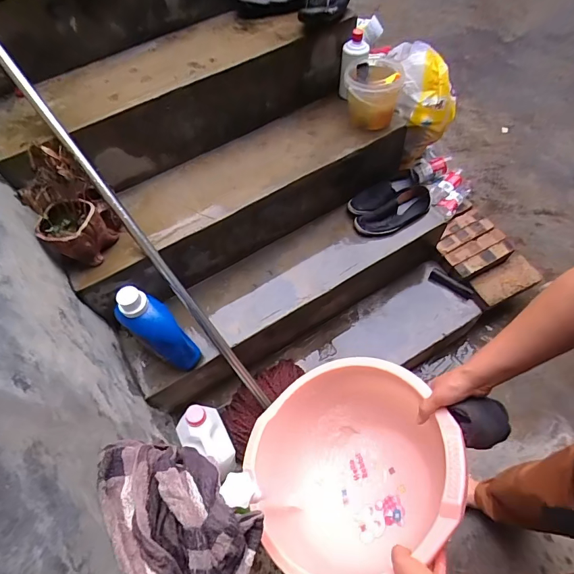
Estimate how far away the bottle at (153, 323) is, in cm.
90.9
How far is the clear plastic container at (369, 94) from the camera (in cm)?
113.1
